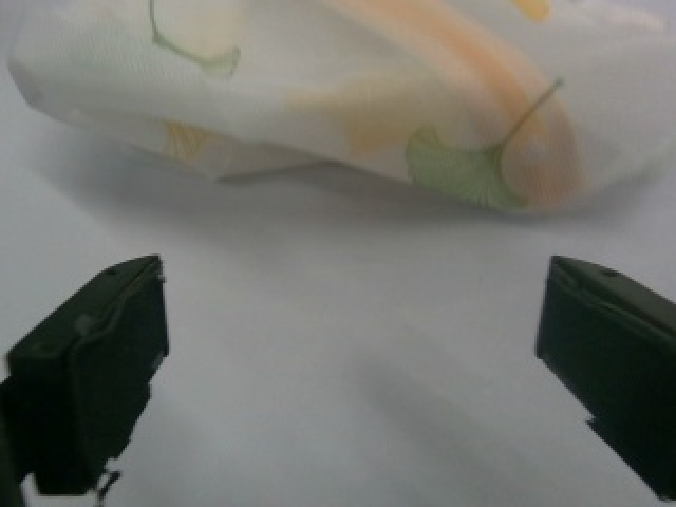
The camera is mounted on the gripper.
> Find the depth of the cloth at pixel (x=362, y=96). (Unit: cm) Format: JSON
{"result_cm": 14.2}
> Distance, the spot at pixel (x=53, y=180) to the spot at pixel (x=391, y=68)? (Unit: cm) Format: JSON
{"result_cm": 17.1}
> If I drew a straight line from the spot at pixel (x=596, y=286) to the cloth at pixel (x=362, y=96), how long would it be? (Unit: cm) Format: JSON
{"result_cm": 8.9}
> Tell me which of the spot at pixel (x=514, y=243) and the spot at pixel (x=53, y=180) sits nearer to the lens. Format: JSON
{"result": "spot at pixel (x=514, y=243)"}
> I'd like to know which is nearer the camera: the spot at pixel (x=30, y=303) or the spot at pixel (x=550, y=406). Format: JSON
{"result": "spot at pixel (x=550, y=406)"}
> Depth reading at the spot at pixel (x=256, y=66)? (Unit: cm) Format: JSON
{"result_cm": 15.6}
